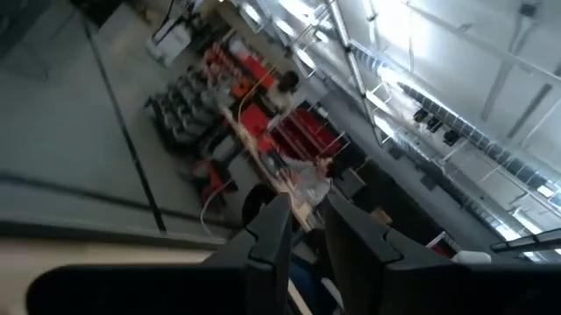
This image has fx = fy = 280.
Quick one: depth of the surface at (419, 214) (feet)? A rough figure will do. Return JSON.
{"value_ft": 14}
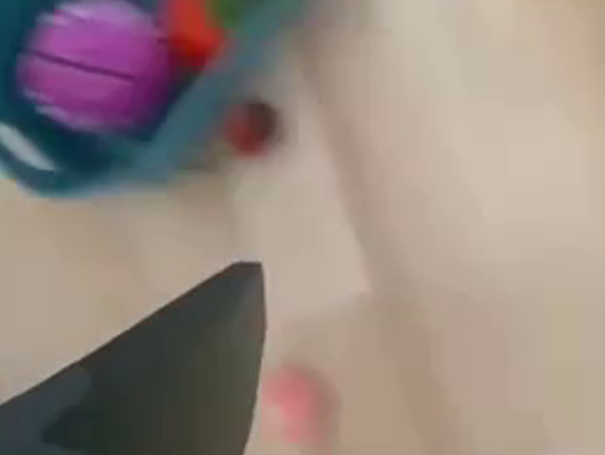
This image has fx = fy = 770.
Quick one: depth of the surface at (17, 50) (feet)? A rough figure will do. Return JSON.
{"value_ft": 1}
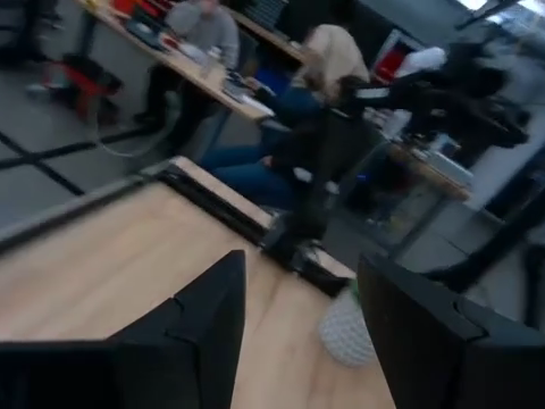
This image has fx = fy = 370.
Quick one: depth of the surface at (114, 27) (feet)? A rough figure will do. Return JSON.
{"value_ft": 7}
